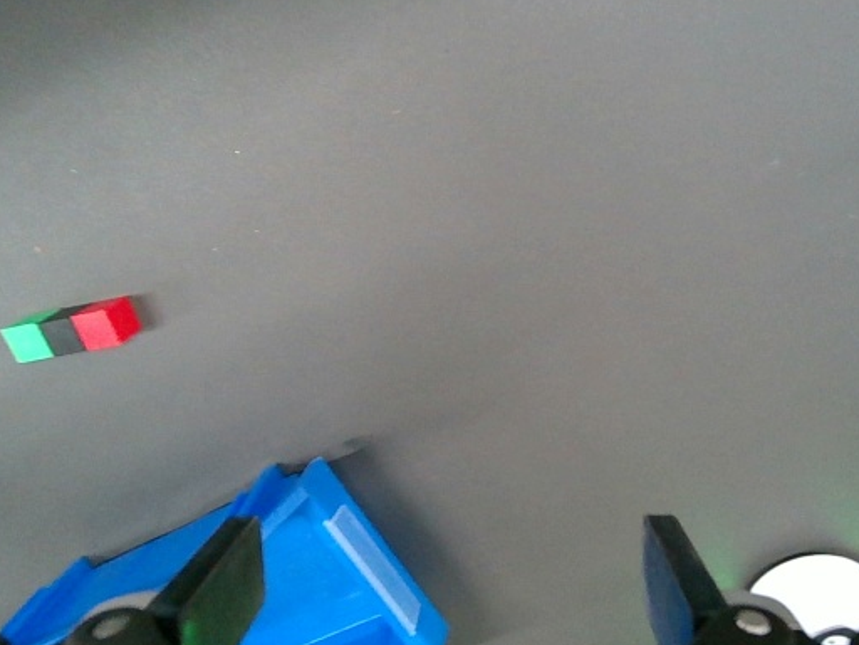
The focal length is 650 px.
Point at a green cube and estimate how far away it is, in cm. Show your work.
Pixel: (26, 340)
Edges: (26, 317), (42, 358)
Span in the image = sqrt((42 - 26)^2 + (358 - 317)^2) = 44 px
Real span: about 4.0 cm
Distance = focal length * real span / span in the image = 650 * 4.0 / 44 = 59.1 cm
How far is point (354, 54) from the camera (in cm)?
52.1
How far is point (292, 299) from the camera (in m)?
0.605
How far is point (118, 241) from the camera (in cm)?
58.6
